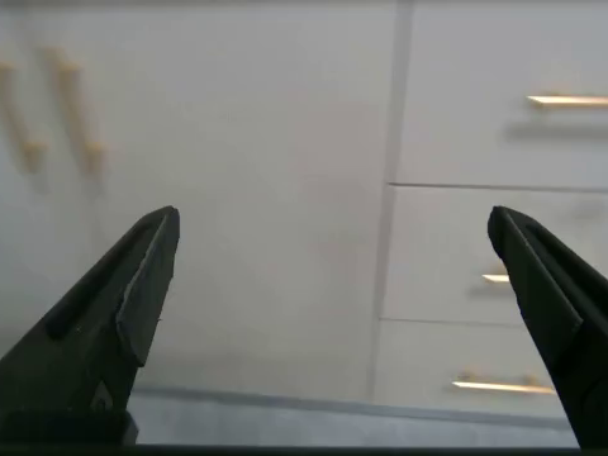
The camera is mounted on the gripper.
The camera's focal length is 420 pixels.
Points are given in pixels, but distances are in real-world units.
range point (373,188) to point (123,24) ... 33.5 cm
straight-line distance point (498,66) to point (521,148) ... 10.4 cm
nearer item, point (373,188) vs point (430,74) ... point (430,74)
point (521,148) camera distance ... 46.7 cm
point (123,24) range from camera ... 43.5 cm
